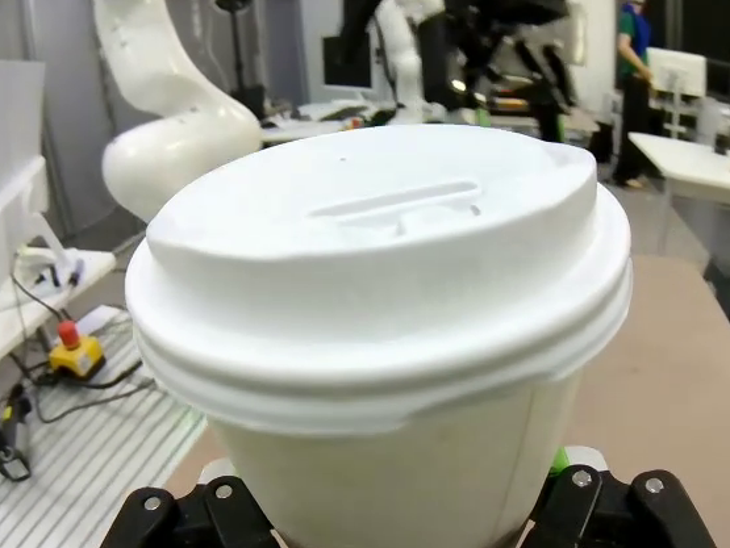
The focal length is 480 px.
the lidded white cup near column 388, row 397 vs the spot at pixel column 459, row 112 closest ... the lidded white cup near column 388, row 397
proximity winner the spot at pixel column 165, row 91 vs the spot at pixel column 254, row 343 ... the spot at pixel column 254, row 343
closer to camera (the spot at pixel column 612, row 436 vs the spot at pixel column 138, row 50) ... the spot at pixel column 612, row 436
